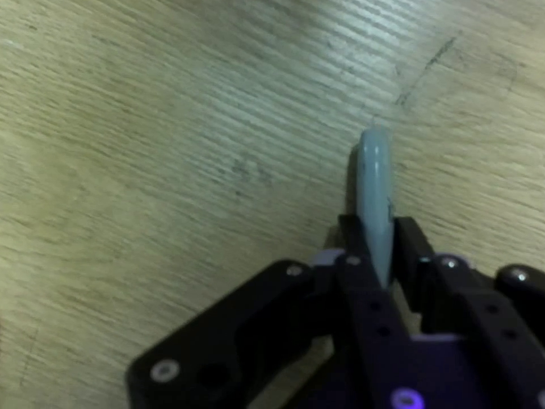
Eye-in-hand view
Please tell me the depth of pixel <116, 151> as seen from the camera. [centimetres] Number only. 18.0
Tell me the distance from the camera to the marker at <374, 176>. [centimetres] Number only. 16.6
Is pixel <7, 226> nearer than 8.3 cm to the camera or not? nope
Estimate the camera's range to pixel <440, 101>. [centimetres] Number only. 18.7
